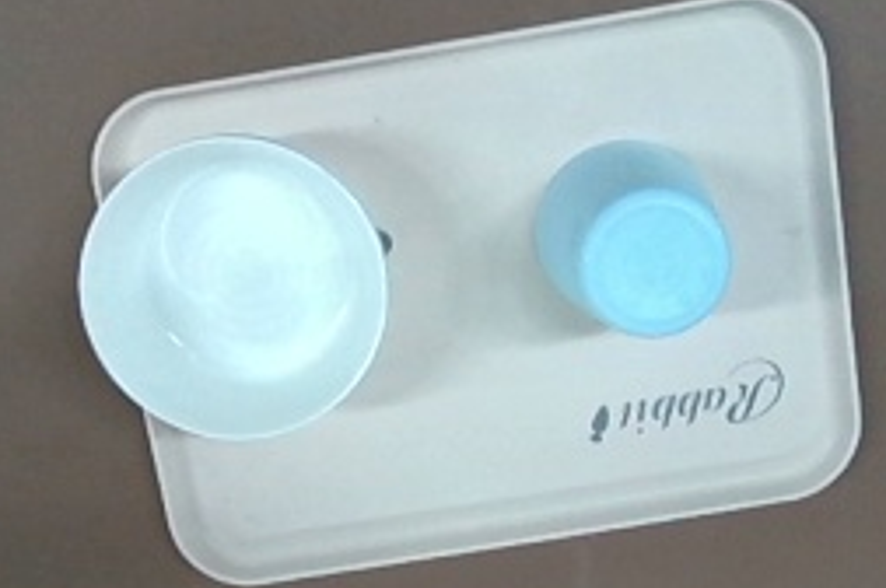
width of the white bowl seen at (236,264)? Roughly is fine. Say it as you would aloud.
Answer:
one hundred twenty millimetres
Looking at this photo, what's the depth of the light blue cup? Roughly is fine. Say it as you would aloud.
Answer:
four hundred ninety-four millimetres
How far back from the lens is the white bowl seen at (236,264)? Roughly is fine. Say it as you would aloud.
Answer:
five hundred sixty-three millimetres
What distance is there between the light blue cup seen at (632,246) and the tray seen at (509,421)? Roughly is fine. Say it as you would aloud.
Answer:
one hundred twenty-eight millimetres
